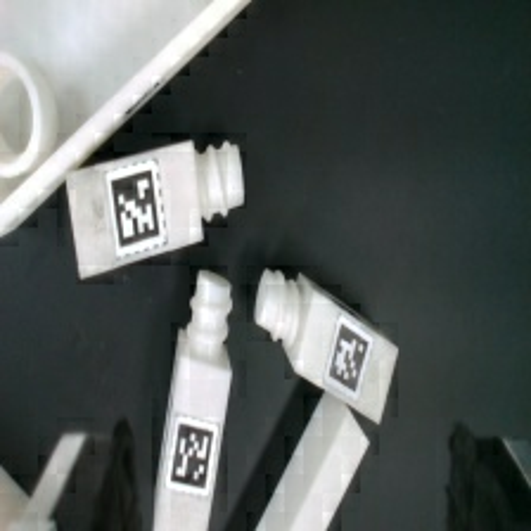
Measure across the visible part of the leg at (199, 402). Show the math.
Real size ≈ 3.3 cm
Edge pixels: (168, 398), (227, 407)
Apparent size = √((227 − 168)² + (407 − 398)²) = 60 px
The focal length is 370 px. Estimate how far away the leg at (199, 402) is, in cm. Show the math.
Distance from the camera = focal length × real size ÷ apparent size = 370 × 3.3 ÷ 60 = 20.4 cm
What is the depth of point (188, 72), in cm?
22.0
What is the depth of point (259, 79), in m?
0.23
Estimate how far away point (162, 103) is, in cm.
21.8
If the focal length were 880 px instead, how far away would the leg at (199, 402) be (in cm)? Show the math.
Distance from the camera = focal length × real size ÷ apparent size = 880 × 3.3 ÷ 60 = 48.4 cm
